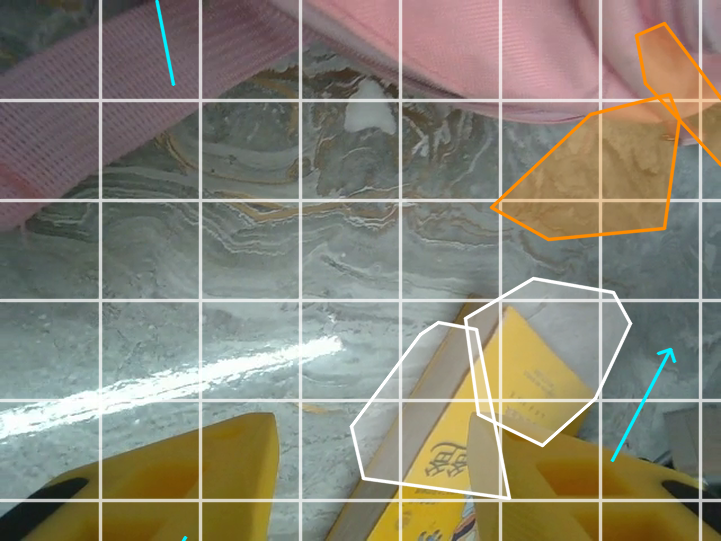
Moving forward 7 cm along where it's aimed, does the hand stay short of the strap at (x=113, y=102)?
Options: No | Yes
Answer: No
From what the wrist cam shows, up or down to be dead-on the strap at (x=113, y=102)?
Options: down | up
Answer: up
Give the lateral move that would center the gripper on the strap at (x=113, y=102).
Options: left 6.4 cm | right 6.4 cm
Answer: left 6.4 cm
